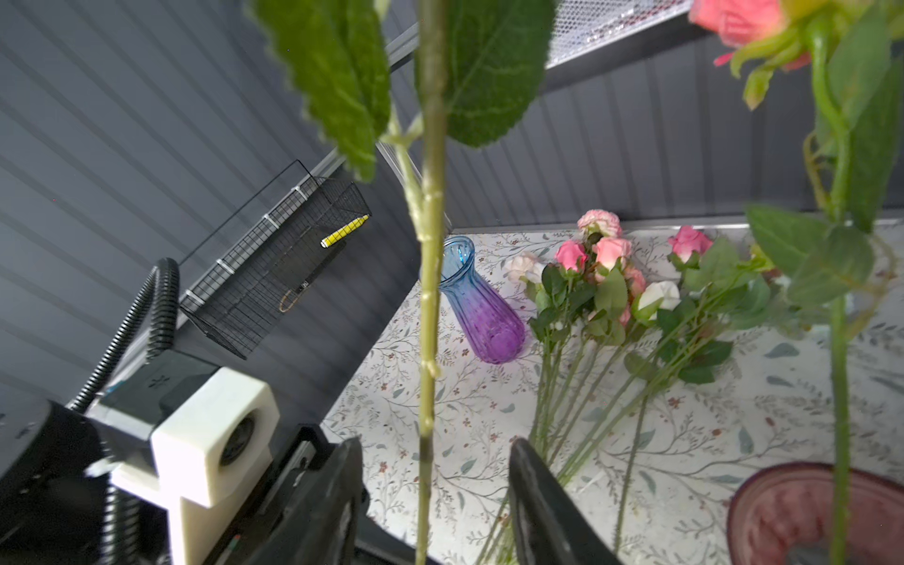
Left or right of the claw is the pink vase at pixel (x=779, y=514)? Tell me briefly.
My answer: right.
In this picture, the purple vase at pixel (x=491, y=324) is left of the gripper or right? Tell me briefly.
Hmm, right.
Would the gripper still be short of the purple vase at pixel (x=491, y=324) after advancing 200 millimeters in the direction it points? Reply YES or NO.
YES
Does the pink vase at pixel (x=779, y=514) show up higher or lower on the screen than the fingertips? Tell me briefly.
The pink vase at pixel (x=779, y=514) is lower in the photo.
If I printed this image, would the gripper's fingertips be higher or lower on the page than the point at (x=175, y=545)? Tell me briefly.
The gripper's fingertips are higher in the image.
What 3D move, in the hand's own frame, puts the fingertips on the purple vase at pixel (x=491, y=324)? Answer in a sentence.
Go 98 millimeters to the right, 221 millimeters down and 377 millimeters forward.
